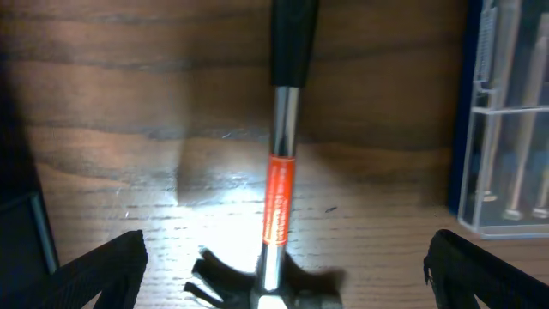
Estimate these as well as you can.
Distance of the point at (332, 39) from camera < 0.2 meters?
yes
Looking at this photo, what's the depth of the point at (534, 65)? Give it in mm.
89 millimeters
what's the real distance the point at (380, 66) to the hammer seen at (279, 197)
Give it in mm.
60 millimeters
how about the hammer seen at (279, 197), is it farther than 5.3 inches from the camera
no
